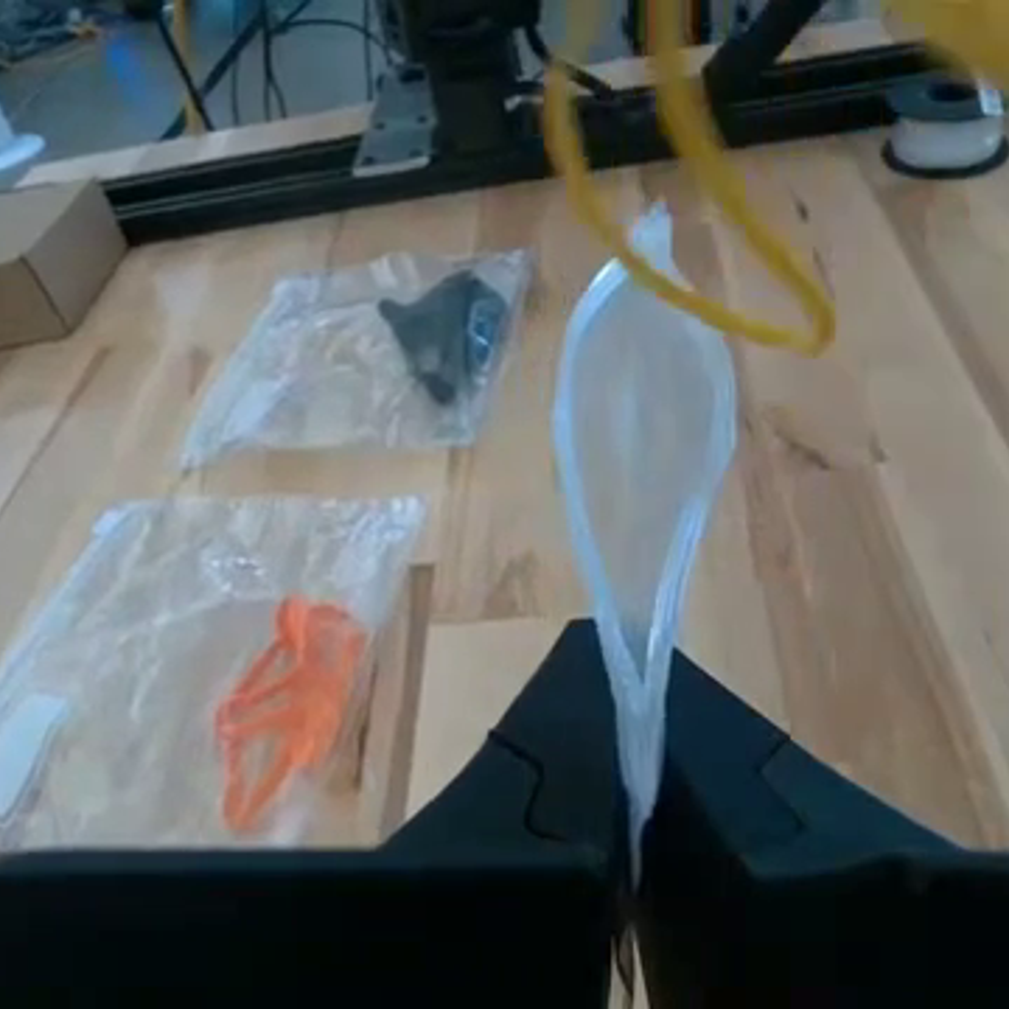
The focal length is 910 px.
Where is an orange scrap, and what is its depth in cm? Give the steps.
Location: (287, 699)
Edges: (222, 813), (343, 612)
Apparent size = √((343 - 222)² + (813 - 612)²) = 235 px
Actual size ≈ 8.0 cm
Depth = focal length × actual size / apparent size = 910 × 8.0 / 235 = 31.0 cm
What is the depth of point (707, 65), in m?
0.55
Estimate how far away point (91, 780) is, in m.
0.31
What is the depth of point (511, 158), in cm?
56.6
